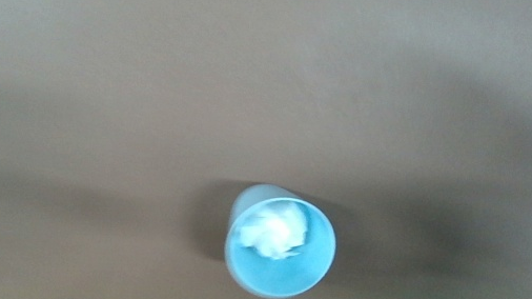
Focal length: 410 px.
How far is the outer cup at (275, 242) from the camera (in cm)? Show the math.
True span ~ 7.6 cm
Endpoints: (228, 234), (334, 252)
Apparent span = sqrt((334 - 228)**2 + (252 - 234)**2) = 108 px
Depth = focal length * true span / apparent span = 410 * 7.6 / 108 = 28.9 cm
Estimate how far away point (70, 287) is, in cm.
38.1
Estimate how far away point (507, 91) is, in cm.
33.8
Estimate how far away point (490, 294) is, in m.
0.380
